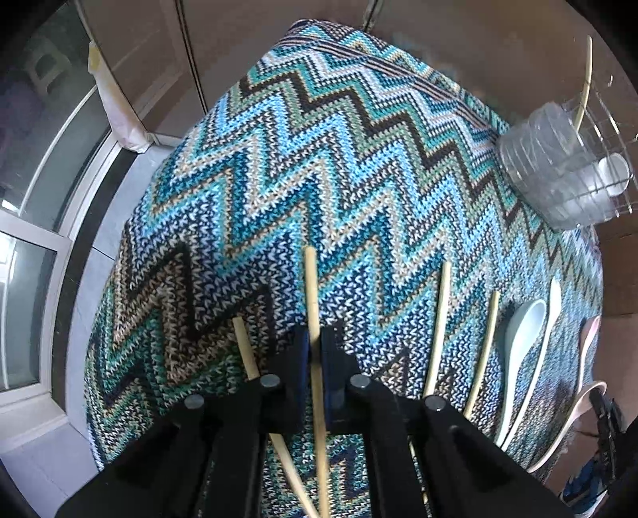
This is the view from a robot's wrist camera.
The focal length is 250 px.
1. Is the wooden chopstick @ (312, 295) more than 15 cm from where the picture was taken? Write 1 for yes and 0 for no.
0
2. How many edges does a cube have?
A cube has twelve edges.
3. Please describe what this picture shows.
A black gripper is positioned over a surface covered with a blue, black and cream zigzag-patterned cloth, on which wooden sticks and spoons are laid out near a wire basket holding clear cups.
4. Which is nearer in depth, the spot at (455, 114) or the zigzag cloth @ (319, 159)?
zigzag cloth @ (319, 159)
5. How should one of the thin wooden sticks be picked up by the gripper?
Close the jaws gently across its narrow width near the middle so that it remains balanced.
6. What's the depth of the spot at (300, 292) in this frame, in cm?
12.1
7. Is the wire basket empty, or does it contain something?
It contains clear cups.
